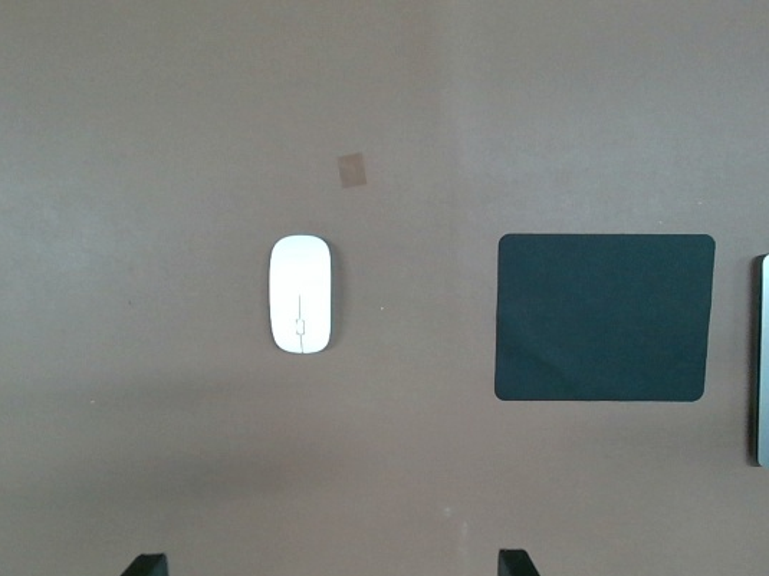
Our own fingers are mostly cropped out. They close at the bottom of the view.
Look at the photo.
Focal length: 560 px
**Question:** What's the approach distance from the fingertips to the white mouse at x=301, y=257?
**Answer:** 0.371 meters.

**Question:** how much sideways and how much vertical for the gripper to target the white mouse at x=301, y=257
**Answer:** 0.056 meters to the left, 0.118 meters up.

